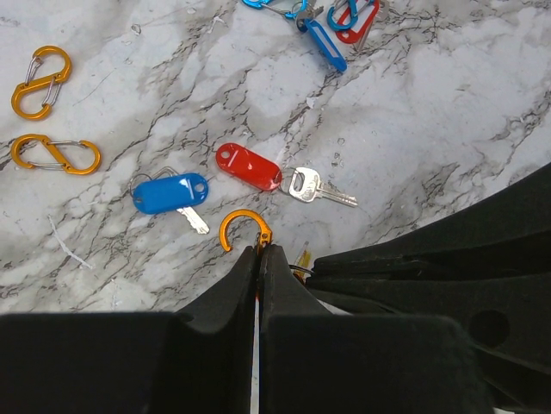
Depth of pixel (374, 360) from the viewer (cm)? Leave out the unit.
3
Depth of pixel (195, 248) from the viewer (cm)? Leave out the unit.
23
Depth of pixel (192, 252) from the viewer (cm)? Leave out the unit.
23
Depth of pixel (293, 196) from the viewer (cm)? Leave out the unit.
24
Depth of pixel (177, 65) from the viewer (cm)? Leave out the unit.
24
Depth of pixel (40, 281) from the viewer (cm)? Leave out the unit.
21
